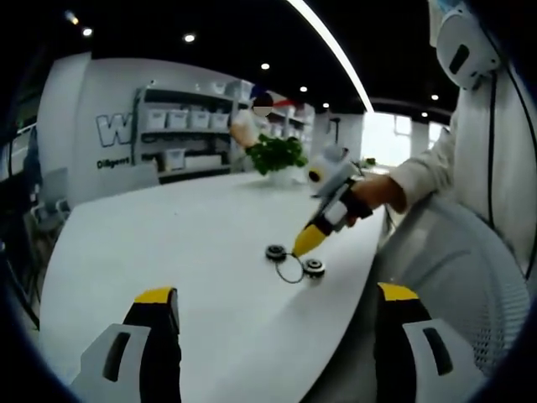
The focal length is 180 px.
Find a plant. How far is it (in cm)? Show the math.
Position in the image: (273, 154)
Edge pixels: (251, 157), (301, 146)
Apparent size = √((301 - 251)² + (157 - 146)²) = 51 px
Real size ≈ 29.2 cm
Distance from the camera = focal length · real size / apparent size = 180 · 29.2 / 51 = 103.1 cm
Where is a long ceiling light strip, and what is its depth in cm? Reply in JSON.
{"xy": [351, 73], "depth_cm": 228.3}
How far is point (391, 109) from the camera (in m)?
3.761
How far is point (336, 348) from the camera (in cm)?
16.1
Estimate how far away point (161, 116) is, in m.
1.639
